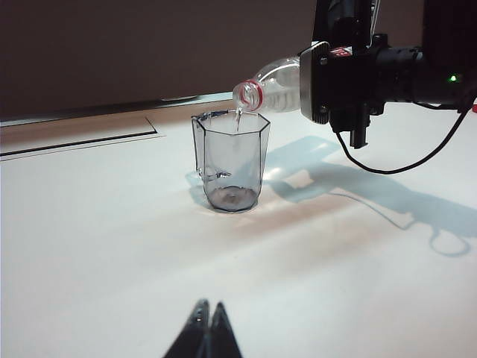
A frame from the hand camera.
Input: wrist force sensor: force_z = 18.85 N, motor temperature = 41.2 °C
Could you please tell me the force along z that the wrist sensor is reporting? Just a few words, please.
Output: 18.85 N
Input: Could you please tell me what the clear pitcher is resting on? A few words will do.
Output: On the white tabletop
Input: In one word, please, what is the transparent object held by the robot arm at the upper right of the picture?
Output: Bottle
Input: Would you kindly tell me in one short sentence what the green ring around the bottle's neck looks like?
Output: The ring around the bottle's neck is actually red or pink, not green.
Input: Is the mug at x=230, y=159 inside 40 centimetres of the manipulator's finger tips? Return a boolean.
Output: True
